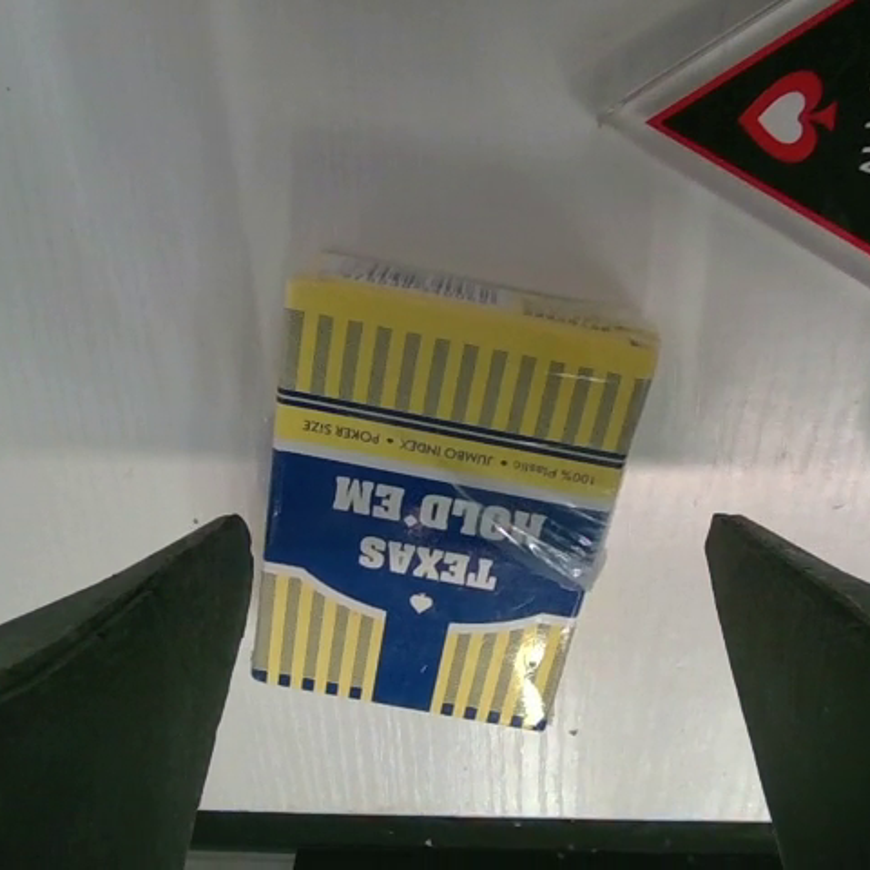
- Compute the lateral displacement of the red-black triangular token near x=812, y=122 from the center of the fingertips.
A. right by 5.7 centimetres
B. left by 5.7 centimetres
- A
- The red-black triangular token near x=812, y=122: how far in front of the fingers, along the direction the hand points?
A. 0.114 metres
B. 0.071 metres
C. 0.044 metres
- C
